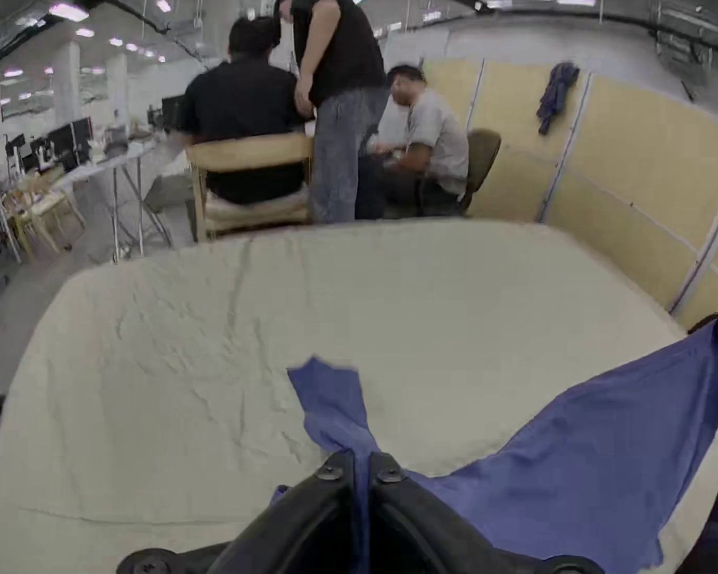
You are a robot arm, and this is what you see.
Which is nearest the camera out of the point at column 177, row 179 and the point at column 365, row 284? Tell me briefly.
Going with the point at column 365, row 284.

How far does the camera sit from the point at column 126, row 251 (cm)? Round it. Tell me briefly.
156 cm, roughly.

Could you estimate how far the point at column 377, row 111 is from the camera (cm)? Round it. Tell me briefly.
I'd estimate 101 cm.

